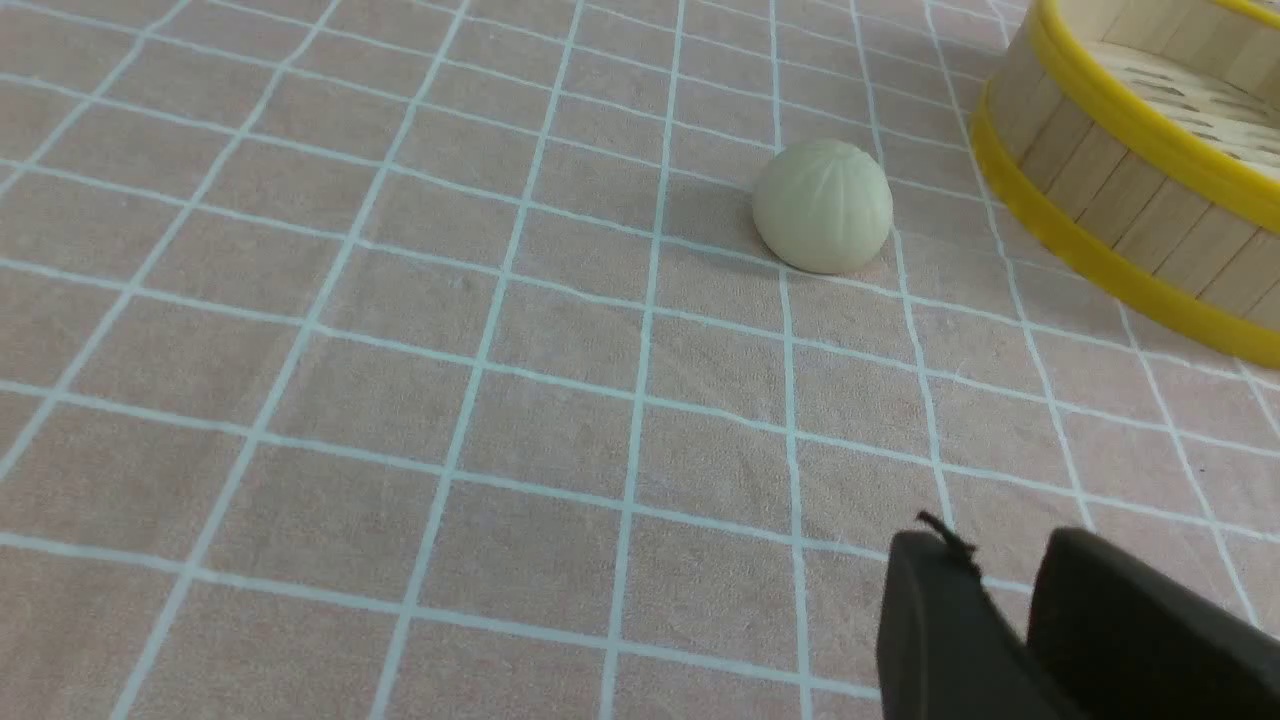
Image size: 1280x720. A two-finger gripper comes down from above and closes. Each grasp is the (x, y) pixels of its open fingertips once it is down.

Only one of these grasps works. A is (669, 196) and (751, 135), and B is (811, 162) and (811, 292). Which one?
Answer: B

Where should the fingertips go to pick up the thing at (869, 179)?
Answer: [[752, 170], [881, 274]]

